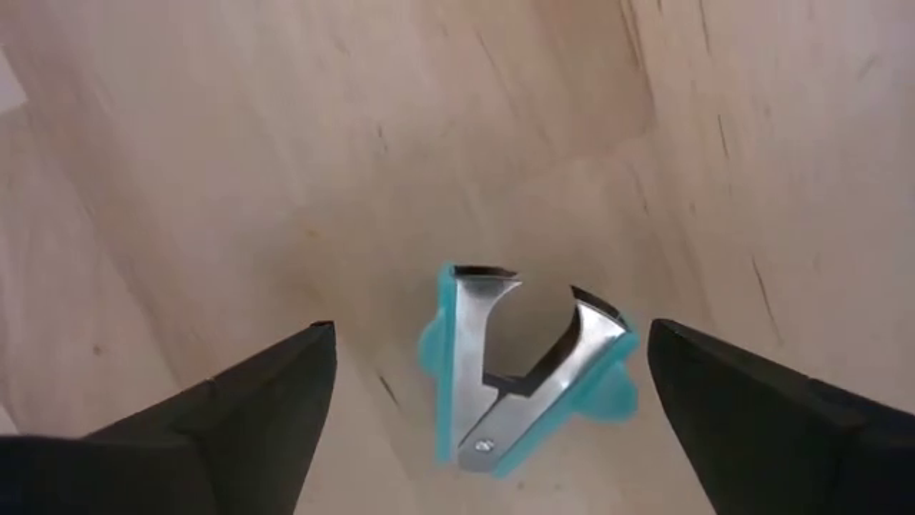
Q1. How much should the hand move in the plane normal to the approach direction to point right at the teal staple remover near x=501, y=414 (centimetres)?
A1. 0.1 cm to the right / 1.7 cm down

